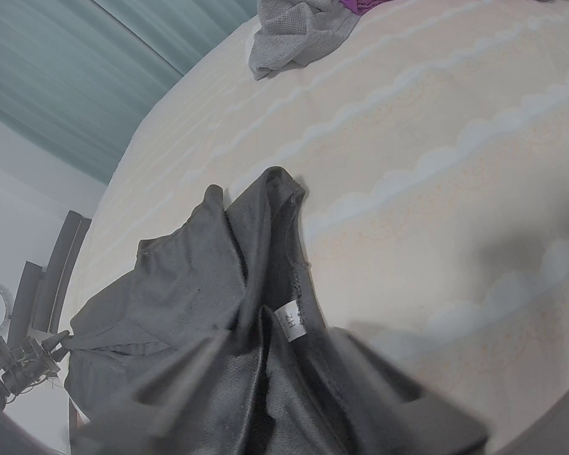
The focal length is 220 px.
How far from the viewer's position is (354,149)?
142mm

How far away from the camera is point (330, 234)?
12.8 cm

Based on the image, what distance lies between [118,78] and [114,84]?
0.063 meters

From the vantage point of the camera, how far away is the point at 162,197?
0.300 metres

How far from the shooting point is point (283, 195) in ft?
0.502

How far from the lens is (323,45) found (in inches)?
8.16

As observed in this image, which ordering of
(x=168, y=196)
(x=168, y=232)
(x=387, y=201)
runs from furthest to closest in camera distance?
(x=168, y=196)
(x=168, y=232)
(x=387, y=201)

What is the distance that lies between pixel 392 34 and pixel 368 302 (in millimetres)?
261

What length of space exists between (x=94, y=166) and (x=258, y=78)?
235.6cm

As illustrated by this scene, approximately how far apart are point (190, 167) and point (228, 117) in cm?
9.0

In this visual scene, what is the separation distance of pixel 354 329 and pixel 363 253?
39 mm

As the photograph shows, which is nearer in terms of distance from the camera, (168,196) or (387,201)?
(387,201)

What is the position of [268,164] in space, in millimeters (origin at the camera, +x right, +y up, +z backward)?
(-13, 55, -186)

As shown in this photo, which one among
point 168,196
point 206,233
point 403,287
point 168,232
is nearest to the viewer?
point 403,287

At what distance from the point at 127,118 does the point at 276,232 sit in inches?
76.56

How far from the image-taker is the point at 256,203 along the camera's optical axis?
152 millimetres

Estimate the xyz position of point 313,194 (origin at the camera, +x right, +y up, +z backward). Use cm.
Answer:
(2.0, 2.2, -14.6)

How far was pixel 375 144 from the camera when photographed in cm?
13.4

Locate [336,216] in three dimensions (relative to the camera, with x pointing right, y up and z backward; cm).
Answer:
(3.1, 0.7, -13.0)

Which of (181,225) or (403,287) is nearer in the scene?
(403,287)

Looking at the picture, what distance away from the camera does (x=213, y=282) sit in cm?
16.5

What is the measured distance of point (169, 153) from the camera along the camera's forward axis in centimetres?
37.4

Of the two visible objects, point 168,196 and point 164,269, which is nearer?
point 164,269
